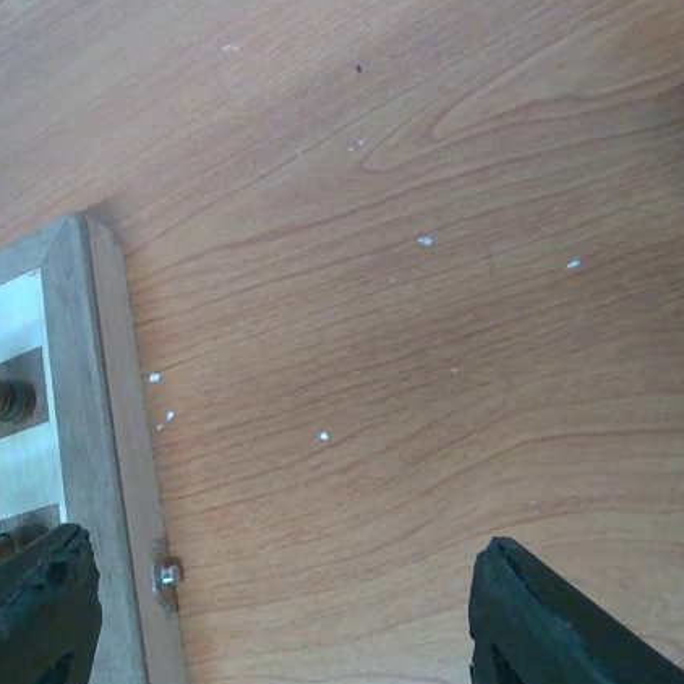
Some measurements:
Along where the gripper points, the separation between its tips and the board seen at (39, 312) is 0.16 m.
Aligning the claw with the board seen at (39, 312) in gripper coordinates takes 0.10 m left and 0.03 m down.
